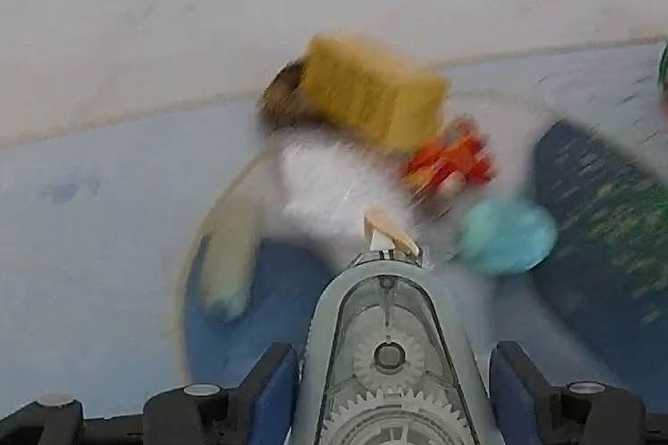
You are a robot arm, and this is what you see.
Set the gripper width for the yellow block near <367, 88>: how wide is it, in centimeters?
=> 4.2cm.
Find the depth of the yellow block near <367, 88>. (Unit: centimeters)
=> 28.9cm.
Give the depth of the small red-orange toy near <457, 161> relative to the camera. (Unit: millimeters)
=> 302mm.
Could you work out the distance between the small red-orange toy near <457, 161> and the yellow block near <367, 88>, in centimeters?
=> 5.2cm.
